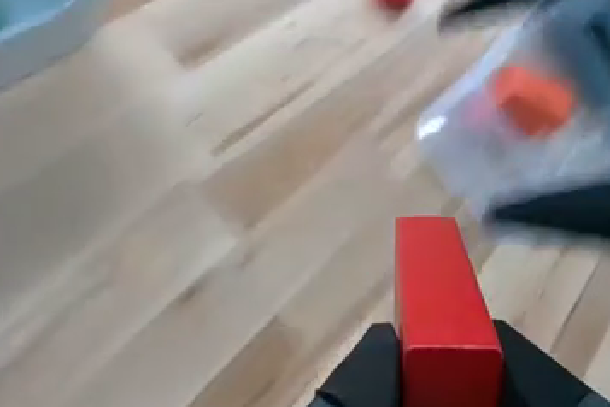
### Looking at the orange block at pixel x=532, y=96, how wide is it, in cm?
4.4 centimetres

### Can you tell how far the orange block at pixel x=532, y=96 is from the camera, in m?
0.409 metres

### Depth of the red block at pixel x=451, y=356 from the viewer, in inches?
3.2 inches

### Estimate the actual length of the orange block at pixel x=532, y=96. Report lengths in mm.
64 millimetres

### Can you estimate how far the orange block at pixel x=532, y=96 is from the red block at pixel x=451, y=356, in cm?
36.5 centimetres

